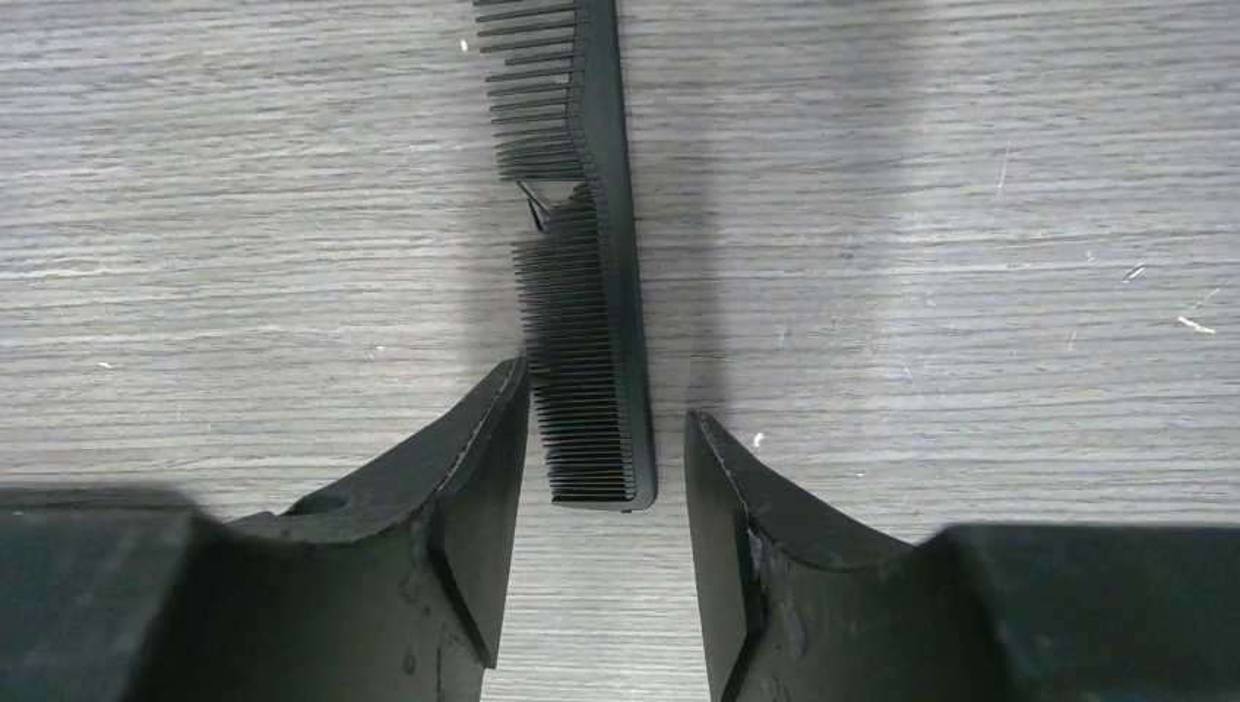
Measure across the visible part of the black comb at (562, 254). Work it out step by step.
True span ≈ 2.8 cm
Edges: (513, 259), (637, 248)
Span in pixels = √((637 − 513)² + (259 − 248)²) = 124 px
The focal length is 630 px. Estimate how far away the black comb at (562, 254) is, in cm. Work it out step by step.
Depth = focal length × true span ÷ span in pixels = 630 × 2.8 ÷ 124 = 14.2 cm
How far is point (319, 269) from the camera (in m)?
0.145
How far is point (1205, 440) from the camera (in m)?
0.142
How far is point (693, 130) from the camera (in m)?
0.130
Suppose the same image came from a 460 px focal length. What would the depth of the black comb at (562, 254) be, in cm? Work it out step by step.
Depth = focal length × true span ÷ span in pixels = 460 × 2.8 ÷ 124 = 10.4 cm
